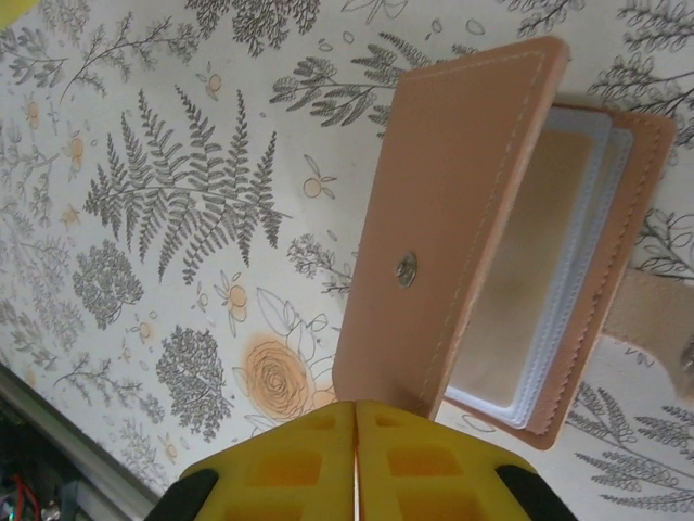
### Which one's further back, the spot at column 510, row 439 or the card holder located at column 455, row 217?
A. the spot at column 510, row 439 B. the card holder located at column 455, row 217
A.

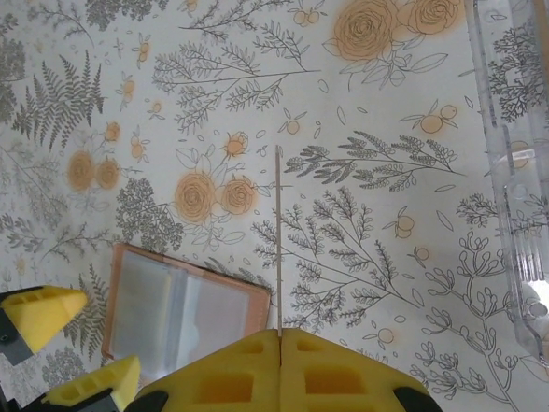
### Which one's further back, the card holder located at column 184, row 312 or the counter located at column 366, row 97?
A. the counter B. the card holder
B.

